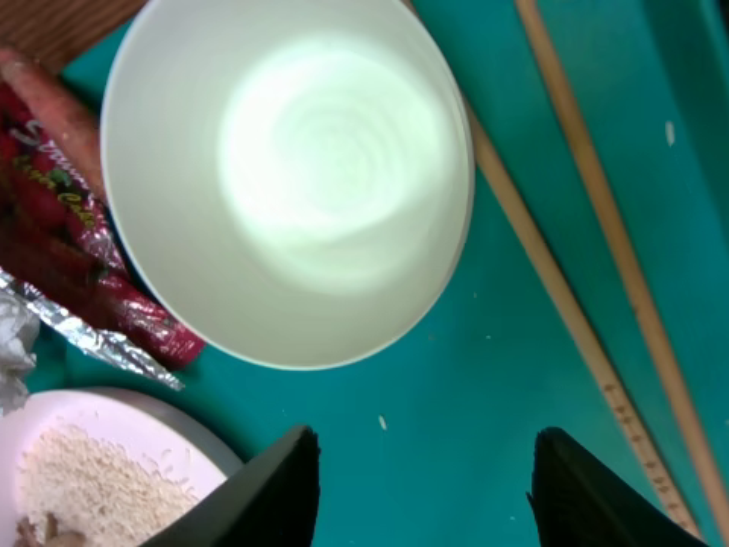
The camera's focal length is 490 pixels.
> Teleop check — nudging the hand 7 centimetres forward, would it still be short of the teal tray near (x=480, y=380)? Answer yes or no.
yes
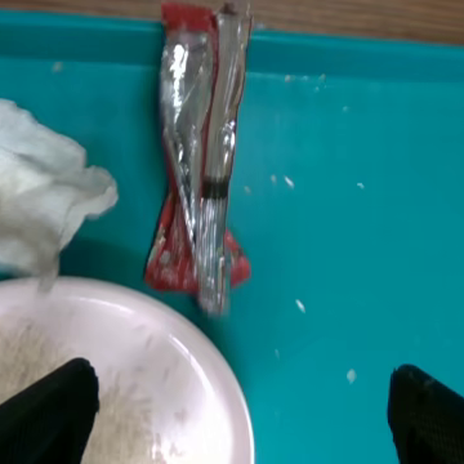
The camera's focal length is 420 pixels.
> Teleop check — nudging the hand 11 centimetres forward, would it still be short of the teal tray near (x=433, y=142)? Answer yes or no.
yes
